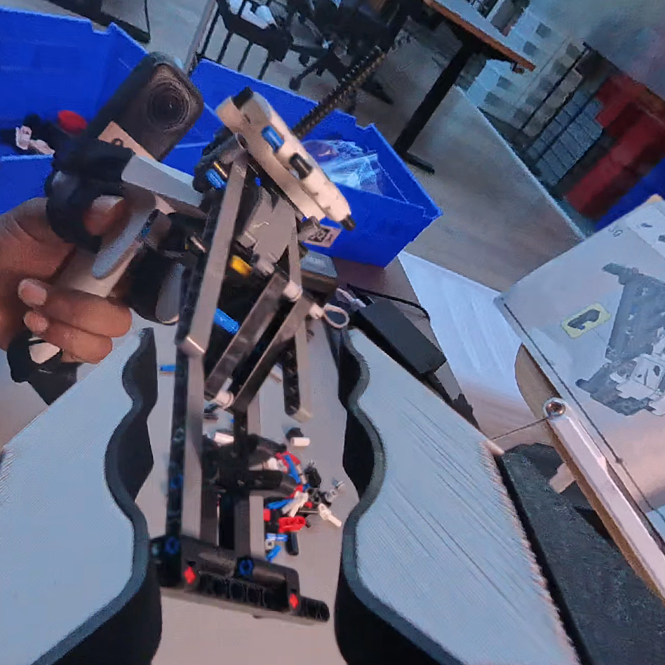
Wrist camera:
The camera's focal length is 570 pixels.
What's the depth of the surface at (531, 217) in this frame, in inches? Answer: 173.4 inches
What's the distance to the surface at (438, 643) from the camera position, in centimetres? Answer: 6.4 centimetres
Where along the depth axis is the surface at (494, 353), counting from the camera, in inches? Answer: 54.7 inches
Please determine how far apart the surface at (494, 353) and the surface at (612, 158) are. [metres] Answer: 4.308 metres
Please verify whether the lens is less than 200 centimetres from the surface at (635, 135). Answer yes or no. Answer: no
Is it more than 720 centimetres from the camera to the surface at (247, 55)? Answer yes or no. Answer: no
